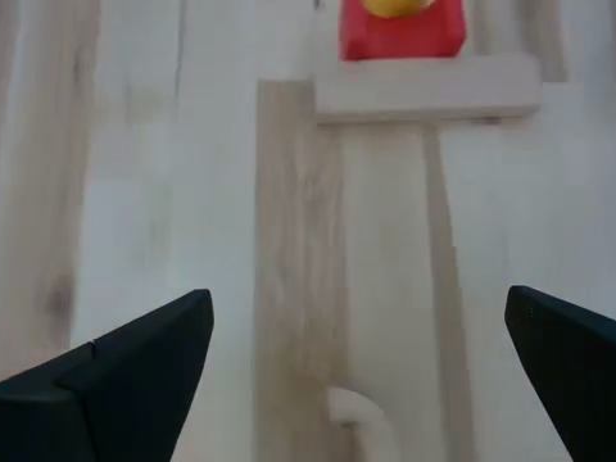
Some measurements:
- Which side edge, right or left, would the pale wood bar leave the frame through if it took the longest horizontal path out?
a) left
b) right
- a
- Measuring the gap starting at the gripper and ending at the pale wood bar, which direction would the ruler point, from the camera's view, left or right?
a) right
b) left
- a
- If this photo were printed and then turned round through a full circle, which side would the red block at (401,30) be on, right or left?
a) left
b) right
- b
